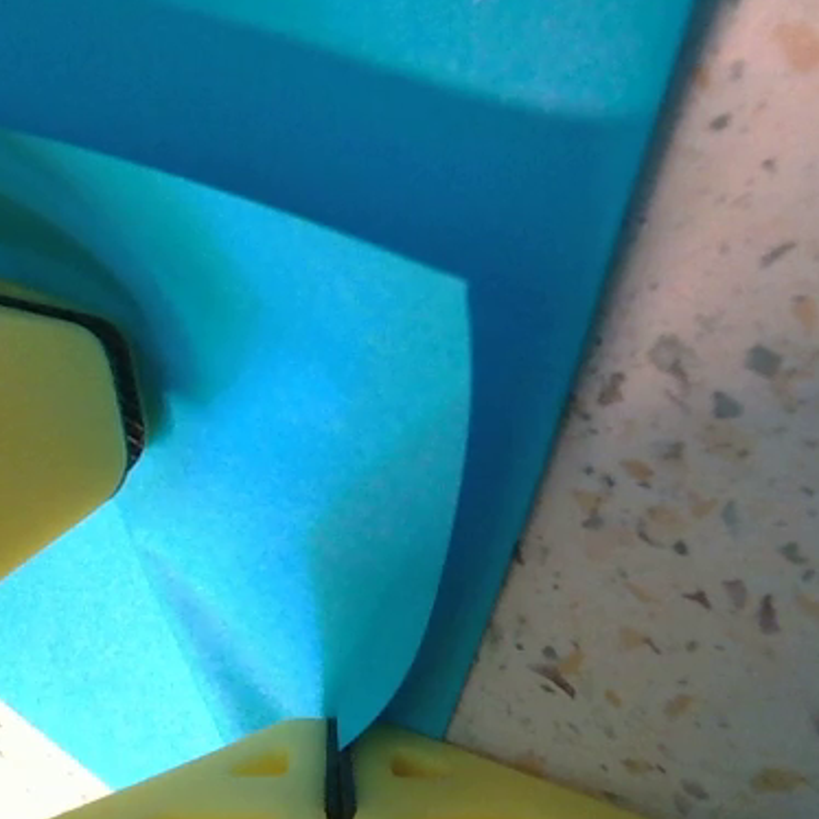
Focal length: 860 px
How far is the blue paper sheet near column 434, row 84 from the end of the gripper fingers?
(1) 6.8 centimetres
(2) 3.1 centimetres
1
